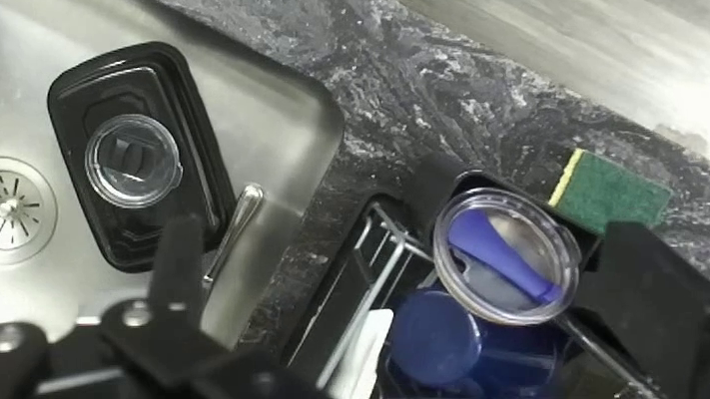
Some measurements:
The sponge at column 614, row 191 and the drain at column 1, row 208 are 58.5 cm apart.
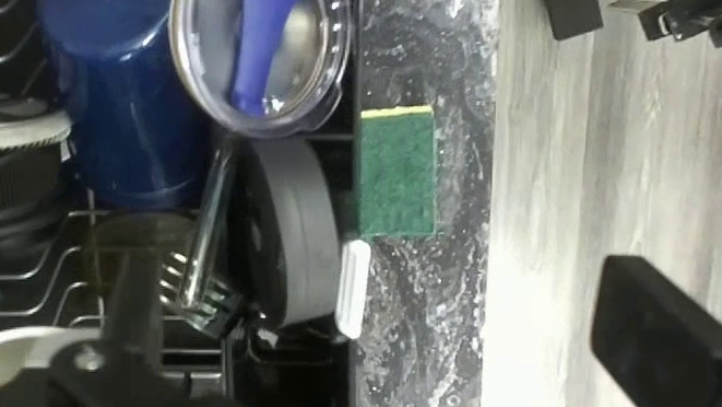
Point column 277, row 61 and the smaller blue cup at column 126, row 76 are 6.4 cm apart.
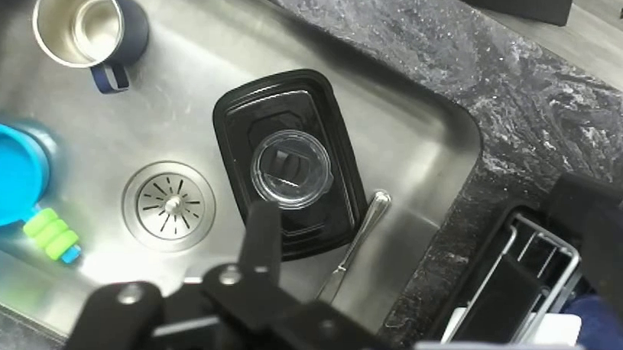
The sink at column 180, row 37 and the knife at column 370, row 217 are 31.4 cm apart.
